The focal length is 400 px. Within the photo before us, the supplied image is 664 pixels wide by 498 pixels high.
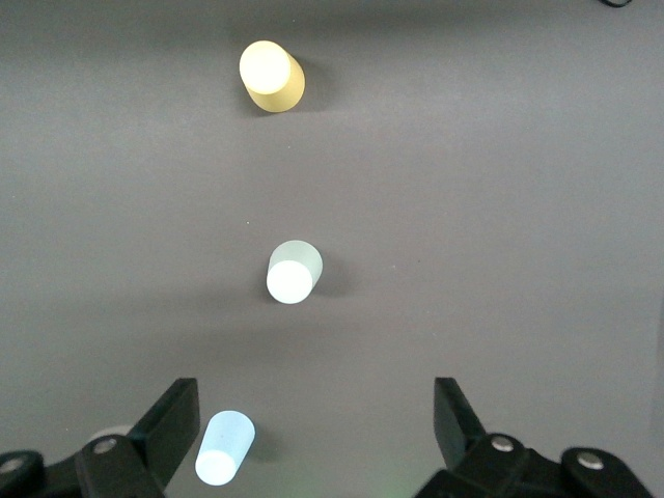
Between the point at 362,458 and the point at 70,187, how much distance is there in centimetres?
60.3

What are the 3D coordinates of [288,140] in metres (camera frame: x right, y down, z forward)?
(-0.062, -0.149, 0.542)

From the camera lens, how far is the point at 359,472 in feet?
2.15

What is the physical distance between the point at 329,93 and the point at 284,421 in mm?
496

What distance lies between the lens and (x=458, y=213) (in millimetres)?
562

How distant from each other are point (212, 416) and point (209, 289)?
0.693 feet

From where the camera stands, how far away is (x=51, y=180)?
556 mm

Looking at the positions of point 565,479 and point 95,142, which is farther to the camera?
point 95,142

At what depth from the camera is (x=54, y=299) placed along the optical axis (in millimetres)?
594

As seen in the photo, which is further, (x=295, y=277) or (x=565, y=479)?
(x=295, y=277)

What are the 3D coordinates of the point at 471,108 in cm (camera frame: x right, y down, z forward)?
(18.2, -18.9, 53.2)

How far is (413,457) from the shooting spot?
2.124 feet

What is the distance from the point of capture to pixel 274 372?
61.7cm

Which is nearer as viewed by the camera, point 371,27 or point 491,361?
point 371,27

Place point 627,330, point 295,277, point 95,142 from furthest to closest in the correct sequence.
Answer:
1. point 627,330
2. point 95,142
3. point 295,277

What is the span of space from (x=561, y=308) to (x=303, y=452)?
460mm

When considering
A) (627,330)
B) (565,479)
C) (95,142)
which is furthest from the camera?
(627,330)

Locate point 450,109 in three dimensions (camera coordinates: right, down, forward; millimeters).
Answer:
(154, -188, 532)

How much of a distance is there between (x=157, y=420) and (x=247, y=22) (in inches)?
20.67

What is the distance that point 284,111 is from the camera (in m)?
0.54

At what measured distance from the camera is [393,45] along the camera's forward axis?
0.52 meters

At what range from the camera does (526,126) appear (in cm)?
53.6

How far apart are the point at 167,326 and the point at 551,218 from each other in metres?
0.58
